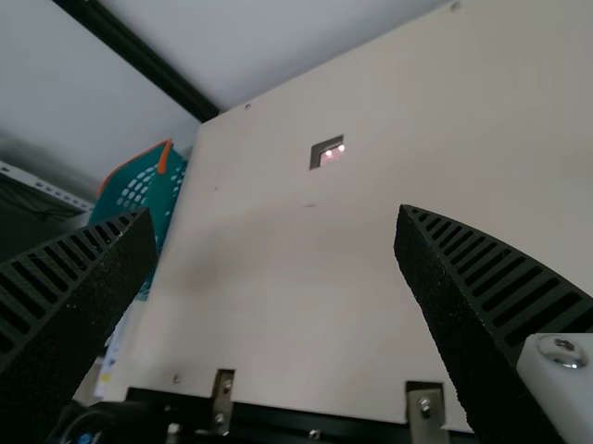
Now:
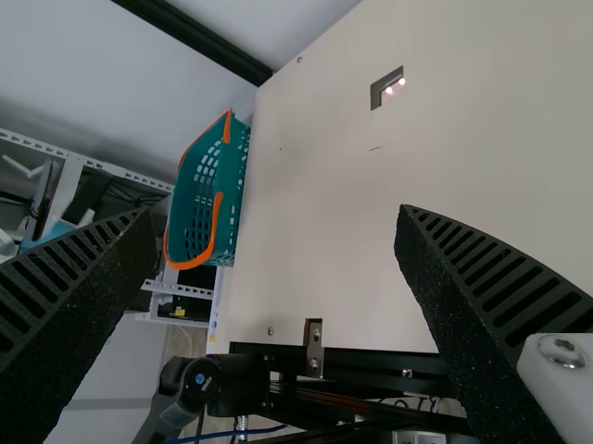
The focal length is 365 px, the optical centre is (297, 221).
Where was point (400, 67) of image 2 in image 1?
[341, 136]
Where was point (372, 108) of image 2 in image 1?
[311, 168]
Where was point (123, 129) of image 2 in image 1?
[44, 135]
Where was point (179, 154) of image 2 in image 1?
[104, 173]
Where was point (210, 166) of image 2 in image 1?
[137, 192]
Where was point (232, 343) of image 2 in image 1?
[130, 389]
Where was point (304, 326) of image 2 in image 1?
[215, 376]
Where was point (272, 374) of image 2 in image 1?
[171, 426]
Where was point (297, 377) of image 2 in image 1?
[197, 432]
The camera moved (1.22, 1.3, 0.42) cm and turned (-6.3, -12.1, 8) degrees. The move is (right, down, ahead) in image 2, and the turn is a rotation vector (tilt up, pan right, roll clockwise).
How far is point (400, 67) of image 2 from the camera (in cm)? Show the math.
In image 1: (341, 136)
Lens distortion: small
With the camera's turn undone = (341, 136) rotated by (6.3, 12.1, -8) degrees = (409, 76)
Parallax in x = 409 - 400 = 9 px, too small to triangulate
Depth ≈ 54.0 cm
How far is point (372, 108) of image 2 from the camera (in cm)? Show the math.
In image 1: (311, 168)
Lens distortion: small
With the camera's turn undone = (311, 168) rotated by (6.3, 12.1, -8) degrees = (380, 117)
Parallax in y = 117 - 108 = 9 px, too small to triangulate
Depth ≈ 56.6 cm
